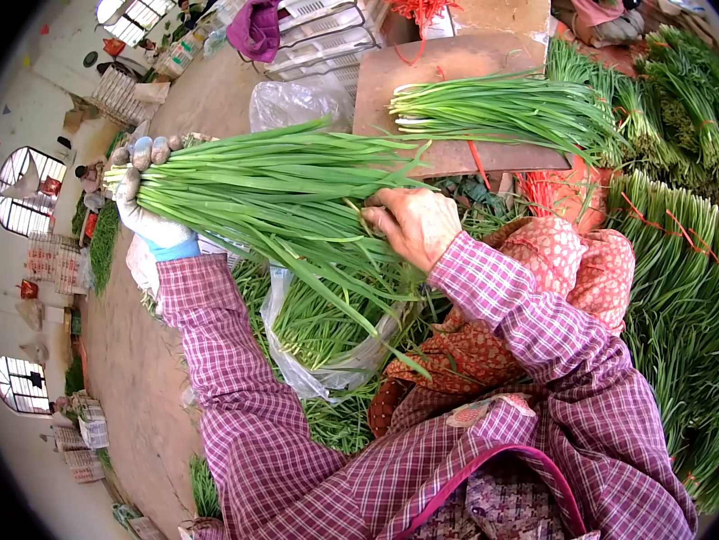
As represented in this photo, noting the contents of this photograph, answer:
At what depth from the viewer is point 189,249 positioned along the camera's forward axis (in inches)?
10.52

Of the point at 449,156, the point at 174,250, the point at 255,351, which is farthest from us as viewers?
the point at 449,156

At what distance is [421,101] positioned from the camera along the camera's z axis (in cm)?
41.5

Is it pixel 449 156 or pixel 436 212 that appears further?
pixel 449 156

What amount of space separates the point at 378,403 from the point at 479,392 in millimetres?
211

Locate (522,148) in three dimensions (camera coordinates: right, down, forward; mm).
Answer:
(281, -212, 384)

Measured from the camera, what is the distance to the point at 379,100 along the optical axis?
0.512 m

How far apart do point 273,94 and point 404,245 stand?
83.1 cm

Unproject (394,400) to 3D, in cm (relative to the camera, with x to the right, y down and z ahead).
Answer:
(6.4, 25.3, 48.8)

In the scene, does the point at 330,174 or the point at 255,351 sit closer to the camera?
the point at 330,174

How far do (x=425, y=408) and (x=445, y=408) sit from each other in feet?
0.114

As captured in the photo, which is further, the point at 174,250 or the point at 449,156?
the point at 449,156

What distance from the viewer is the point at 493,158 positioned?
0.398m

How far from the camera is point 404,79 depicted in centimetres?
50.2

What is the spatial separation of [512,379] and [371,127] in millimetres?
527

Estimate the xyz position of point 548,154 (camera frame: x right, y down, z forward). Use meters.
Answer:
(0.325, -0.200, 0.365)

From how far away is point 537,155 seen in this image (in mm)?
371

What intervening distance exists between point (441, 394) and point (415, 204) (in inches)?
11.89

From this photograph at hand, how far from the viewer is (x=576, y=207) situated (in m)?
0.627

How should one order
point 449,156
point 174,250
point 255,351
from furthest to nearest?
point 449,156, point 255,351, point 174,250

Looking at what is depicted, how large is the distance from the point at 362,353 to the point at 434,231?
0.423 meters

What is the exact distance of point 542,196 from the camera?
0.645 metres

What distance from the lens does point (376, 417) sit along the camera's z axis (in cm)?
47.6
